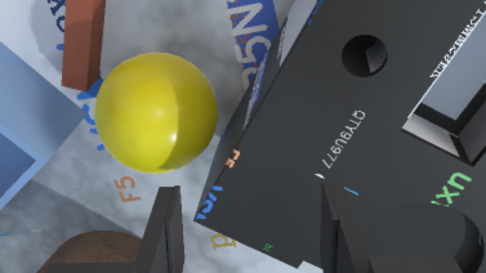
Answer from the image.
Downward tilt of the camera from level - 60 degrees
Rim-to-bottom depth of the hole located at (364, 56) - 2.0 centimetres
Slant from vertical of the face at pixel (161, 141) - 70 degrees
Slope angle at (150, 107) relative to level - 34 degrees
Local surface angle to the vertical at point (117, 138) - 68 degrees
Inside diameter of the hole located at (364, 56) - 1.2 centimetres
